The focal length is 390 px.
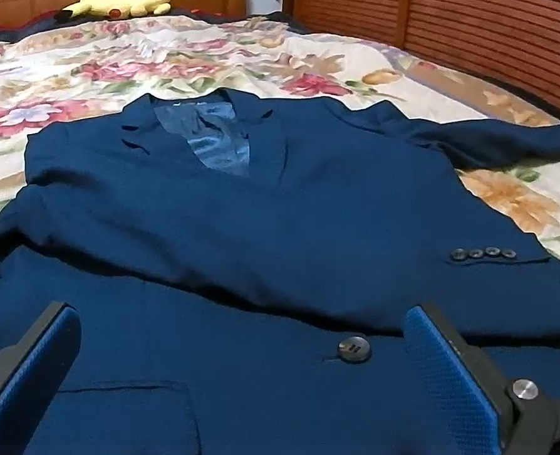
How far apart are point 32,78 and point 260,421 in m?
0.887

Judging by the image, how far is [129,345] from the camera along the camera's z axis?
193mm

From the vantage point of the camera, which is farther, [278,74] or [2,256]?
[278,74]

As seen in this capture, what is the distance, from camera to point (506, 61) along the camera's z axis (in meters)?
0.782

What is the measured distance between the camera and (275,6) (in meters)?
1.888

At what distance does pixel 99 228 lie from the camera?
0.264 meters

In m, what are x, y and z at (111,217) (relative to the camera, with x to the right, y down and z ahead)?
(-0.125, -0.007, 0.269)

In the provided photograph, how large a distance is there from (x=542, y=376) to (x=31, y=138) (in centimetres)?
54.2

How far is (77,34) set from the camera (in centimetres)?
112.6

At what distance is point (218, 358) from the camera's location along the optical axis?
0.197 meters

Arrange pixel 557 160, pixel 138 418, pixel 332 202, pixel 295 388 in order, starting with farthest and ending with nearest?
pixel 557 160, pixel 332 202, pixel 295 388, pixel 138 418

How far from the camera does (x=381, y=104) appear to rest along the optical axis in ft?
1.654

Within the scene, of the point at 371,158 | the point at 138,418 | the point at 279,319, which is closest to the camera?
the point at 138,418

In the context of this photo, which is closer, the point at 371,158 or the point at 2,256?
the point at 2,256

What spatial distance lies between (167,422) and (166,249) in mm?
124

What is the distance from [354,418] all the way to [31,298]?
0.660 ft

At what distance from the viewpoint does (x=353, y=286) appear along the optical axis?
0.835ft

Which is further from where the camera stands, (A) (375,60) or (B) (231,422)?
(A) (375,60)

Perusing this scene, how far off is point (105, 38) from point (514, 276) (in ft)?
4.497

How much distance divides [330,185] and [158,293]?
0.206 meters

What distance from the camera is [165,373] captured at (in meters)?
0.182

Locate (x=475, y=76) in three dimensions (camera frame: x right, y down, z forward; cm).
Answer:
(46.6, -34.0, 77.5)

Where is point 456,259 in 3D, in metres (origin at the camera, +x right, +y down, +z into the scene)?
(0.138, 0.027, 0.280)
